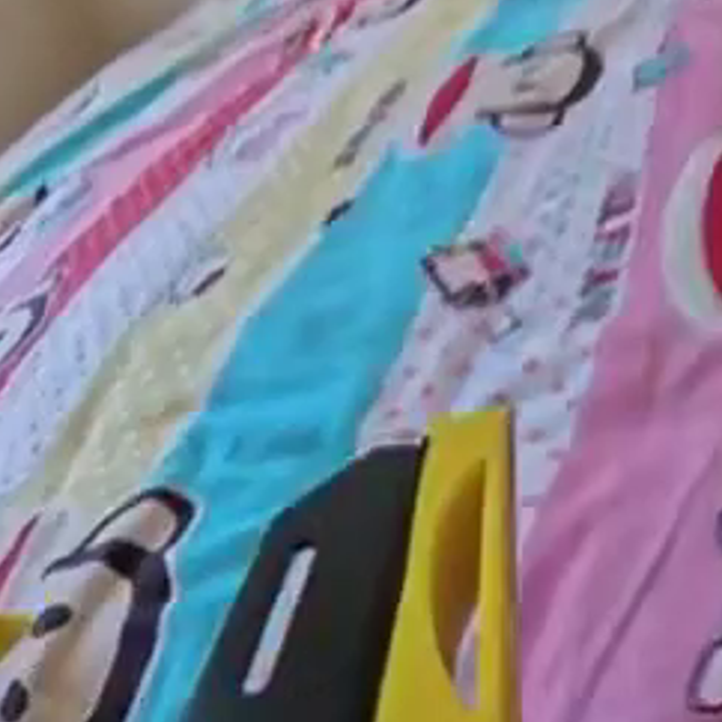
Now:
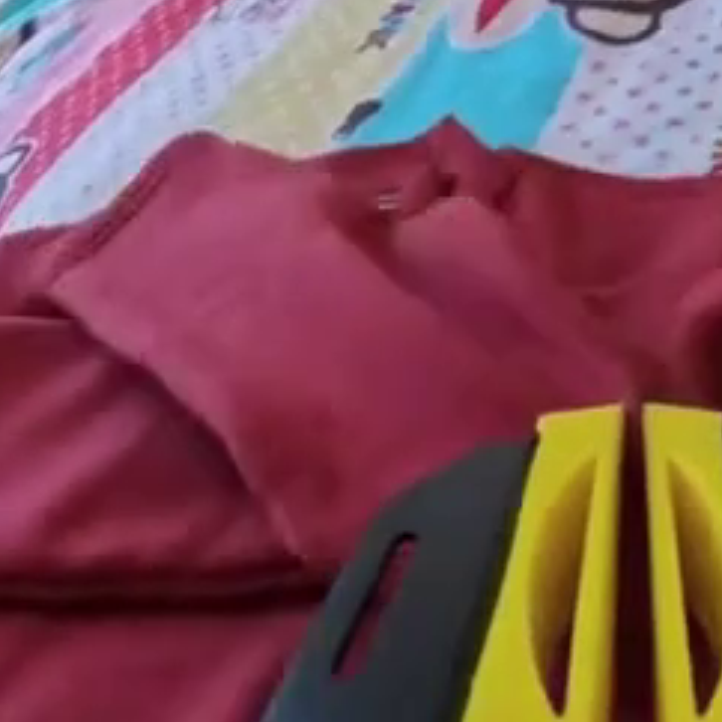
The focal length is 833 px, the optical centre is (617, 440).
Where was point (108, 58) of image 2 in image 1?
[119, 204]
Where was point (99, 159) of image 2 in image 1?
[128, 276]
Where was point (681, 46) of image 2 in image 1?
[579, 130]
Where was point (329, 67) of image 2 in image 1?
[307, 185]
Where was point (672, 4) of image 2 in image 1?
[572, 102]
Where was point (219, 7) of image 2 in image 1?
[209, 157]
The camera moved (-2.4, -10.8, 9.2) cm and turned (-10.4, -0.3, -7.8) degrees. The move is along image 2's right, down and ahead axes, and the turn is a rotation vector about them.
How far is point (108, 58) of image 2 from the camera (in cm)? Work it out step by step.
Same point in image 1: (119, 204)
Lens distortion: too large to triangulate
Estimated depth ≈ 58.4 cm
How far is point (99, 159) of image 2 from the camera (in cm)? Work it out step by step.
Same point in image 1: (128, 276)
Lens distortion: too large to triangulate
Estimated depth ≈ 47.1 cm
